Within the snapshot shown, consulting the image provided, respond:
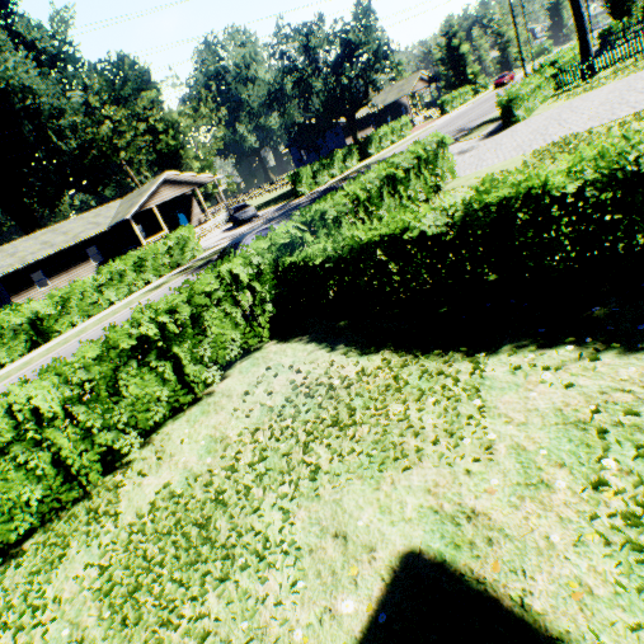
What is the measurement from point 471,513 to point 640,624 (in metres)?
1.29

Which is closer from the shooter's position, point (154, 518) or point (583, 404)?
point (583, 404)

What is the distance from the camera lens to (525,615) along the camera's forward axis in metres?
3.01

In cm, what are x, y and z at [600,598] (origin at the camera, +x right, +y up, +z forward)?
(179, -178, 290)

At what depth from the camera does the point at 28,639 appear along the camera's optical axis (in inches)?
175

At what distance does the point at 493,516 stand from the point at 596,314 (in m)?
3.24

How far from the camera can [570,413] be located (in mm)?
4307

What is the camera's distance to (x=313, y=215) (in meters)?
10.5

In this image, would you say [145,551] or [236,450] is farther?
[236,450]

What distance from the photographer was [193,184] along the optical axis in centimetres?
3764

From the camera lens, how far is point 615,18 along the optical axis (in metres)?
42.5

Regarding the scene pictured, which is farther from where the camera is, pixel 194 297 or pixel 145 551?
pixel 194 297

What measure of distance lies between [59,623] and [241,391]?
13.3ft

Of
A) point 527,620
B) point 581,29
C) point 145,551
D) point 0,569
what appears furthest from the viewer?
point 581,29

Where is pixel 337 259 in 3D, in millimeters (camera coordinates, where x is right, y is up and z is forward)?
(291, 1344, 8621)

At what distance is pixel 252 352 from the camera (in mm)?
9218

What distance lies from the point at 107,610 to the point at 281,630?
2208 millimetres

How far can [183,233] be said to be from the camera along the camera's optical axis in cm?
2624

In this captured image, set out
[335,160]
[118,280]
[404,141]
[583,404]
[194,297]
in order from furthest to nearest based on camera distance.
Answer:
[404,141] → [335,160] → [118,280] → [194,297] → [583,404]

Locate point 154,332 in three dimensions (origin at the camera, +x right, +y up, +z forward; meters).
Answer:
(-2.99, -0.17, 7.01)

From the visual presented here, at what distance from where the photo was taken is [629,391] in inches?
166

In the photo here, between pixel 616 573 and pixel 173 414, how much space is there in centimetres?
702

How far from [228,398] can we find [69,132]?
169 feet
